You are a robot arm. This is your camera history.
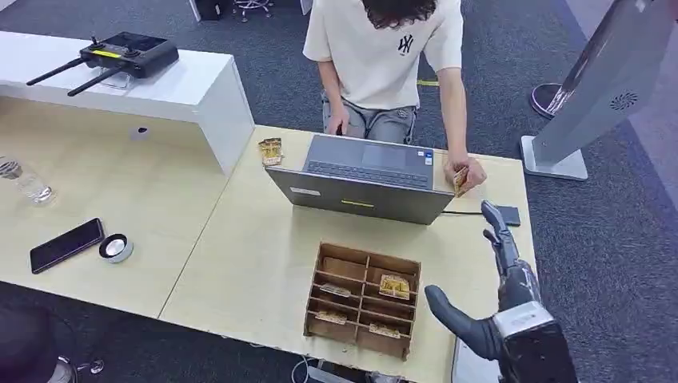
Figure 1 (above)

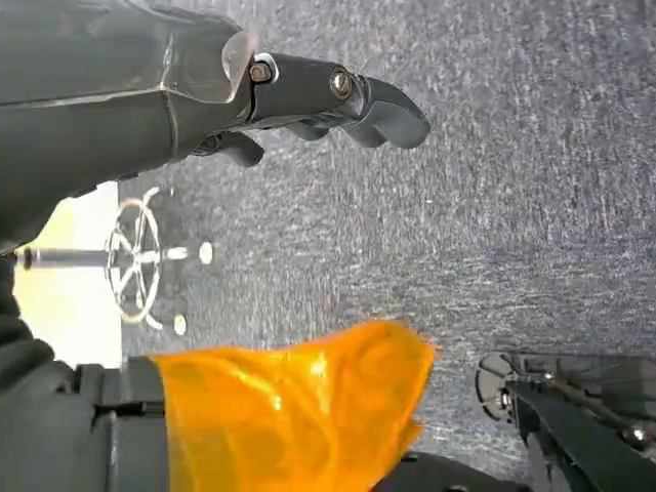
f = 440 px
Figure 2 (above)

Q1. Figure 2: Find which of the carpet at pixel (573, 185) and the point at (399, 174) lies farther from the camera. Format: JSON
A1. {"estimate": "point at (399, 174)"}

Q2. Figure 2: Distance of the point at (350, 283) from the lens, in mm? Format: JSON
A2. {"estimate_mm": 788}

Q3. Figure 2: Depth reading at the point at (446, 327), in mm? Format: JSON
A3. {"estimate_mm": 678}

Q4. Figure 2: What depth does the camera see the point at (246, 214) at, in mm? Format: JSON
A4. {"estimate_mm": 959}

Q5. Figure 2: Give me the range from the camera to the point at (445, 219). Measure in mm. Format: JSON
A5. {"estimate_mm": 681}

